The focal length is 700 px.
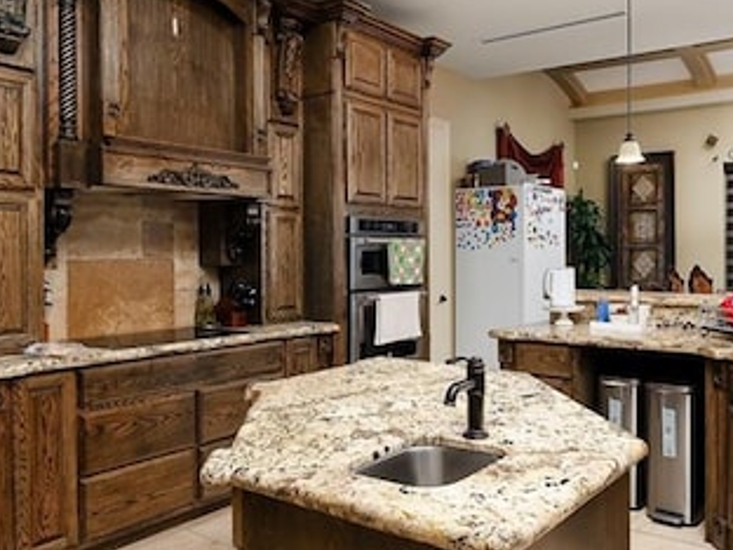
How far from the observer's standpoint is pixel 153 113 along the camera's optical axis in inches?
135

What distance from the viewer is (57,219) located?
3119mm

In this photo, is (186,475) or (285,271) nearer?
(186,475)

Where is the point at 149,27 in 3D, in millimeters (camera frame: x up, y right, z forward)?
(1177, -1010, 3397)

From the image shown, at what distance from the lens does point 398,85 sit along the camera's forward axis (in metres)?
4.41

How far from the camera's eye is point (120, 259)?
3.71 meters

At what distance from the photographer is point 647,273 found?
7434mm

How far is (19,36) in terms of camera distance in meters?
2.86

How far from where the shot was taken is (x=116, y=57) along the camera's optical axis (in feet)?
10.2

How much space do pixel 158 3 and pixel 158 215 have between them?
1.08 m

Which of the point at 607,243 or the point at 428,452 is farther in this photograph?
the point at 607,243

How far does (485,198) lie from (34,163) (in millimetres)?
3567

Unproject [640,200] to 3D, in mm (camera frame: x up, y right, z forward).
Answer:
(830, 3091, 7501)

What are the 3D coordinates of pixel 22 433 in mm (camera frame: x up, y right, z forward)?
(-587, -1260, 2745)

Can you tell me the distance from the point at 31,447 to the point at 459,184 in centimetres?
413

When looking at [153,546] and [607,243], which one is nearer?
[153,546]

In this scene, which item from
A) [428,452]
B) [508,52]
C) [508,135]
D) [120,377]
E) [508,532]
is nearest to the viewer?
[508,532]

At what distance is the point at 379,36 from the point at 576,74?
12.2ft

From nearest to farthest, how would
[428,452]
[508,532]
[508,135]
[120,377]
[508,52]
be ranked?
[508,532]
[428,452]
[120,377]
[508,52]
[508,135]

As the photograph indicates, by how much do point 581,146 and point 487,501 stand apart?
737 centimetres

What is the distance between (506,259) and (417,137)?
4.69 ft

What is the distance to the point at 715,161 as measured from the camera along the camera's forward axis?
6965 mm

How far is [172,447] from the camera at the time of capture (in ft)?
10.6
